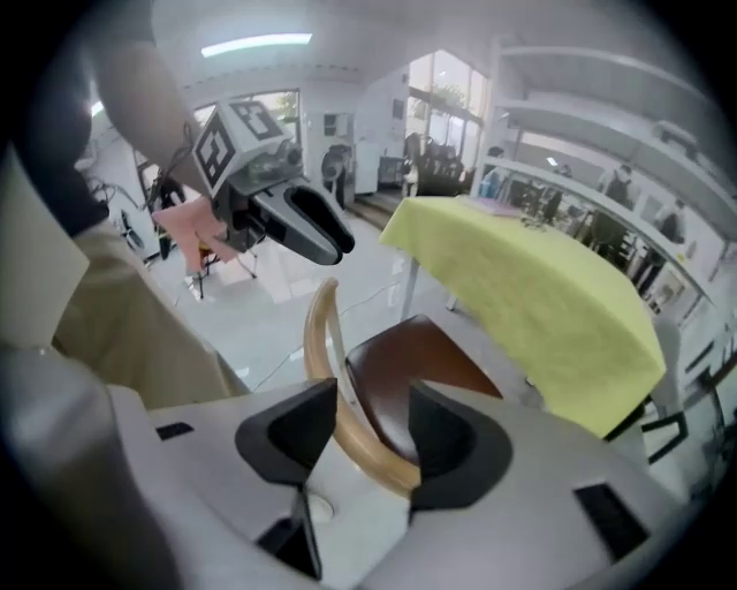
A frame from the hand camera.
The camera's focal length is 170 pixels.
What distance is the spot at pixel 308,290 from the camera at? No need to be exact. 141 cm from the camera.
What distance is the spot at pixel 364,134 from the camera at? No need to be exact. 271 cm from the camera.
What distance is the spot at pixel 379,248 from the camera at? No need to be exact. 200 cm from the camera.
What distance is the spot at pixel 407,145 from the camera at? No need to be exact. 349 cm from the camera.
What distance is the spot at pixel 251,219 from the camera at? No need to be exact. 15 cm from the camera.
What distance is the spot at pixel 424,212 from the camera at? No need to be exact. 48 cm from the camera.
